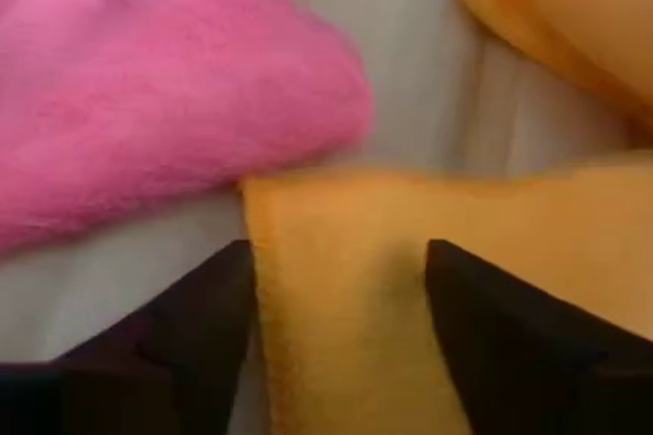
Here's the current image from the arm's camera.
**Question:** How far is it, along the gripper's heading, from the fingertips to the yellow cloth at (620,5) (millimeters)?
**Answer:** 51 millimeters

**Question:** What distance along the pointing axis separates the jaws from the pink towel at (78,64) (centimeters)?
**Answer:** 1.7 centimeters

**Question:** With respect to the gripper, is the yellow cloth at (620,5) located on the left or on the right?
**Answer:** Right

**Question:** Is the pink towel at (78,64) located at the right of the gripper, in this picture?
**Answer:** No

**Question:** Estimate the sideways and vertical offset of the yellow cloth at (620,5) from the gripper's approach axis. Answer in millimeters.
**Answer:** 79 millimeters to the right, 51 millimeters up

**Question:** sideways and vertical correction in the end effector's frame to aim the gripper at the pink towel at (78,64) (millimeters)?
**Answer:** 61 millimeters to the left, 39 millimeters up

